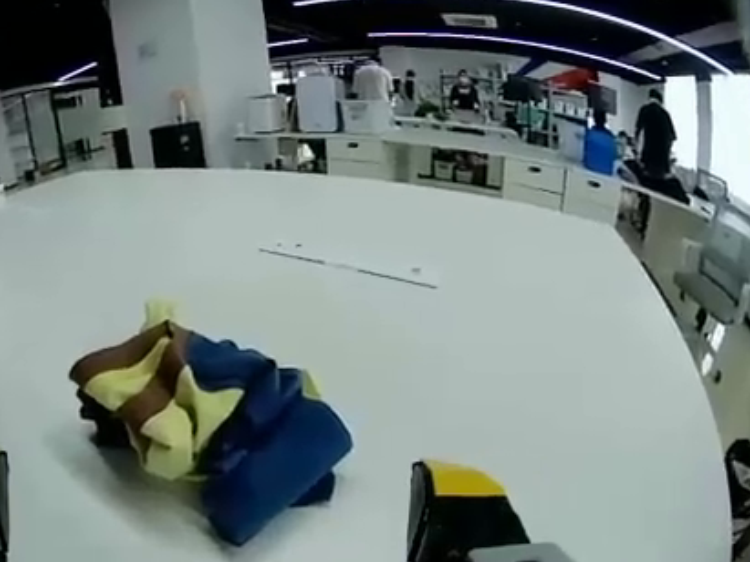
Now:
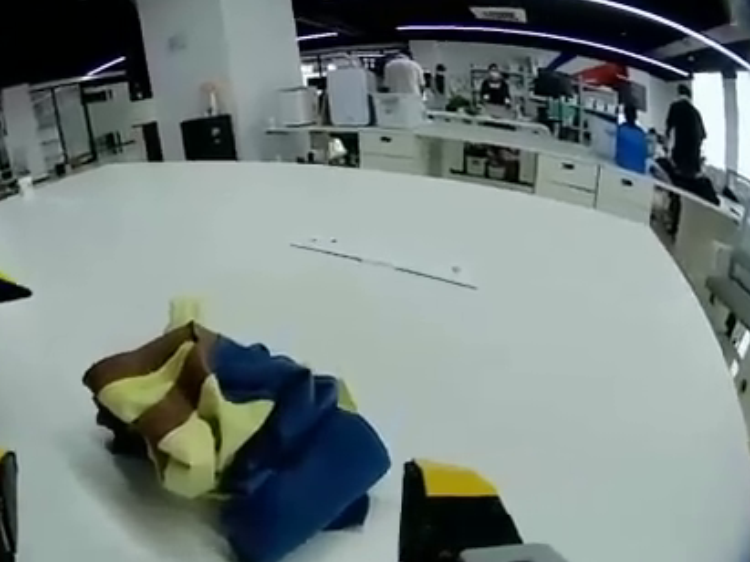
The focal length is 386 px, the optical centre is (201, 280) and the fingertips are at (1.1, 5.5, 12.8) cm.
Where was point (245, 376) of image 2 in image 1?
[217, 368]
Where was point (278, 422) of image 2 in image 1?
[247, 408]
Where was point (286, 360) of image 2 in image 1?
[254, 353]
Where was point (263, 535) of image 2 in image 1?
[239, 511]
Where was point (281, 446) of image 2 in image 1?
[253, 429]
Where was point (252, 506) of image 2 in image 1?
[228, 485]
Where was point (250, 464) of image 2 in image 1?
[225, 445]
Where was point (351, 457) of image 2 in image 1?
[316, 439]
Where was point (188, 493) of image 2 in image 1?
[169, 475]
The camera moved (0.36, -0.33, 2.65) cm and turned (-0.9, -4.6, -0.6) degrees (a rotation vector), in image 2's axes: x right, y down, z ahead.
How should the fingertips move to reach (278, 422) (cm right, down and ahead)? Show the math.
Same point in image 1: (247, 408)
Lens distortion: too large to triangulate
Depth ≈ 21.4 cm
Right of the camera ≈ 4.5 cm
Down from the camera ≈ 8.4 cm
From the fingertips = (right, down, depth) - fingertips = (4.5, 8.4, 21.4) - (1.1, 5.5, 12.8) = (3.4, 2.9, 8.6) cm
Is that point where the fingertips would close? no
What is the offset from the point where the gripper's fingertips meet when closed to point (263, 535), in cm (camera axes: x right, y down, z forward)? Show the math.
Same point in image 1: (239, 511)
Lens distortion: too large to triangulate
Depth ≈ 17.2 cm
Right of the camera ≈ 3.3 cm
Down from the camera ≈ 13.6 cm
From the fingertips = (right, down, depth) - fingertips = (3.3, 13.6, 17.2) - (1.1, 5.5, 12.8) = (2.2, 8.1, 4.4) cm
Is that point where the fingertips would close? no
